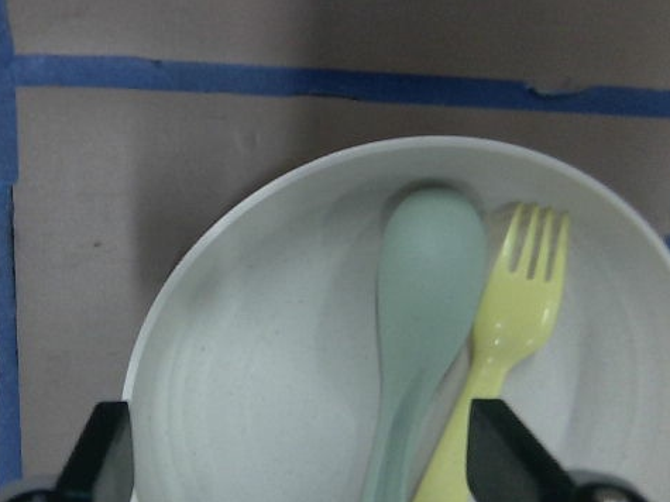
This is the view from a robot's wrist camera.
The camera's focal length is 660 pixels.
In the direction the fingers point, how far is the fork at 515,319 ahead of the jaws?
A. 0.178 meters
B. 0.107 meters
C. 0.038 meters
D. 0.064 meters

D

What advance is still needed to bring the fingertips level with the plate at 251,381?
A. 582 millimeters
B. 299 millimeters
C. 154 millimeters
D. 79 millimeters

D

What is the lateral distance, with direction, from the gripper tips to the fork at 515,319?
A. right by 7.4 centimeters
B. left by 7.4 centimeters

A

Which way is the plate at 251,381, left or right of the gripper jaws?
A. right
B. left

B

